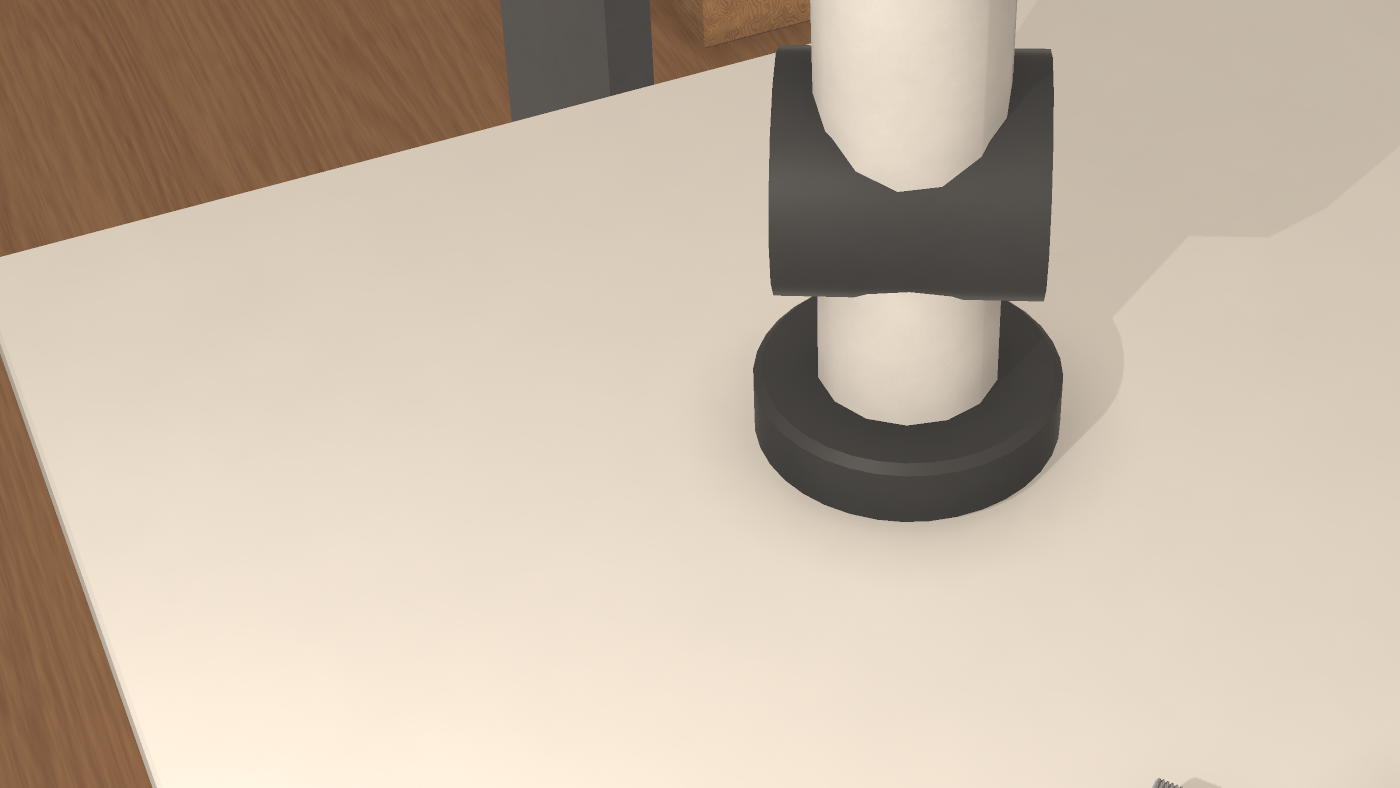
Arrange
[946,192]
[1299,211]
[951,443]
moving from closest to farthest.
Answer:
1. [946,192]
2. [951,443]
3. [1299,211]

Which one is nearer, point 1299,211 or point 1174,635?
point 1174,635

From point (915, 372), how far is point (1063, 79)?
336 mm

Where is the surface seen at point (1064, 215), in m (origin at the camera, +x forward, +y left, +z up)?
(1.387, -0.183, 0.089)

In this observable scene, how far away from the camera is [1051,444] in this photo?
4.069 ft

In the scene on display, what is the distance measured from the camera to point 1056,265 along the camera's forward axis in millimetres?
1357

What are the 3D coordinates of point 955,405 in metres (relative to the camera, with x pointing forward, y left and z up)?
(1.218, -0.112, -0.005)

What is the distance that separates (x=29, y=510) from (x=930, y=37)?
60.99 inches

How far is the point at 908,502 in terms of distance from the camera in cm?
120.9

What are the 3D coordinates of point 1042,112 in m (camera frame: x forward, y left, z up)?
(1.128, -0.139, 0.115)

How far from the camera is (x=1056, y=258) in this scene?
1.361m

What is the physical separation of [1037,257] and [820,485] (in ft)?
0.504

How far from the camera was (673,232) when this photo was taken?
54.62 inches

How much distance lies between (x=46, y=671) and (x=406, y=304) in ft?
3.437

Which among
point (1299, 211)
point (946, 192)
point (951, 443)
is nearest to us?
point (946, 192)

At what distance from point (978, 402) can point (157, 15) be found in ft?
6.516

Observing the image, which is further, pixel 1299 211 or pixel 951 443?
pixel 1299 211

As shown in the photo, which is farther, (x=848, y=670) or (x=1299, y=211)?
(x=1299, y=211)

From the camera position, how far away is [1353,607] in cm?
117.3

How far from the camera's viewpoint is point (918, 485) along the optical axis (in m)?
1.203

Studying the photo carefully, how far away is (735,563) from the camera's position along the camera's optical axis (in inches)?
47.50

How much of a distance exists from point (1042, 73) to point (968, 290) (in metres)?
0.095

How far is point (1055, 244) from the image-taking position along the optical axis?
1369mm
